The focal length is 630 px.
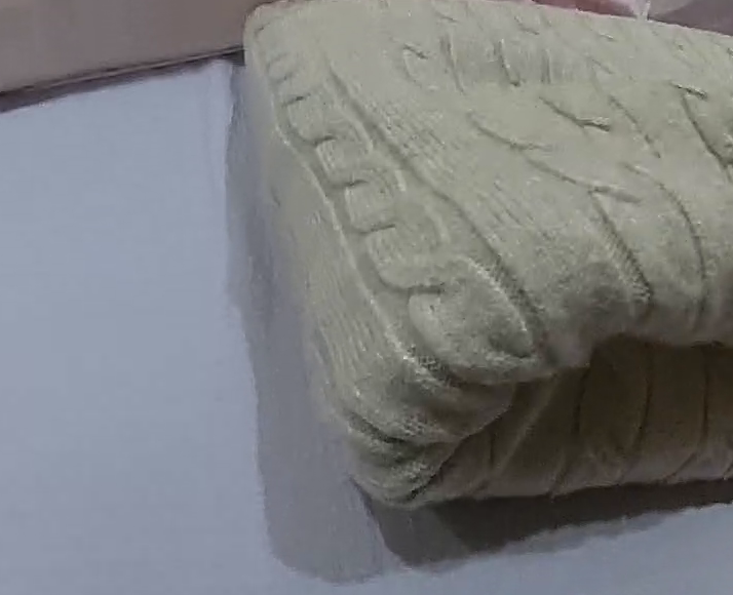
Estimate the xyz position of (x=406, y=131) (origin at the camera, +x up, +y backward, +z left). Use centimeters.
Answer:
(3.1, -11.3, -0.7)

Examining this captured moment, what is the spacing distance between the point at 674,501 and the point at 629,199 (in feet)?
0.225

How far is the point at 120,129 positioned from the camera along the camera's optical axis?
0.723ft

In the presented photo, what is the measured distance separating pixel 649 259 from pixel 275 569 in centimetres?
8.1

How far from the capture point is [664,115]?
4.57 inches

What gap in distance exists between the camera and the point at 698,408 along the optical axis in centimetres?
11.0

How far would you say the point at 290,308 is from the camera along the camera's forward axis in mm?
153

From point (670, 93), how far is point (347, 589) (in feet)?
0.389

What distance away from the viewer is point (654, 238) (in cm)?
8.8

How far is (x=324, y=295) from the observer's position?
3.92 inches

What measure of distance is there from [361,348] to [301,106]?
0.067 m

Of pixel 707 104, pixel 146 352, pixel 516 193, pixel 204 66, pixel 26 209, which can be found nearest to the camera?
pixel 516 193

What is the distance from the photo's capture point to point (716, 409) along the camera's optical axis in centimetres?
11.1

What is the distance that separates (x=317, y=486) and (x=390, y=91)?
81 mm

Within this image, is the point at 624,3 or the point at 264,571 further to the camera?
the point at 624,3

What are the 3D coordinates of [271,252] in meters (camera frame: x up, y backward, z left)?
(0.012, -0.168, 0.025)

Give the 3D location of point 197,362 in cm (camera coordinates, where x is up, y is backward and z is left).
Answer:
(-1.4, -13.8, 3.8)

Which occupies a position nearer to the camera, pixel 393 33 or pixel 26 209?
pixel 393 33

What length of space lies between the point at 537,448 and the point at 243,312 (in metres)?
0.079

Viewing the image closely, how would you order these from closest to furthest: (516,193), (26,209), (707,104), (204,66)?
1. (516,193)
2. (707,104)
3. (26,209)
4. (204,66)

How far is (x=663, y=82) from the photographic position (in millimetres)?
121

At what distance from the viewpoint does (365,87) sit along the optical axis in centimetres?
12.9
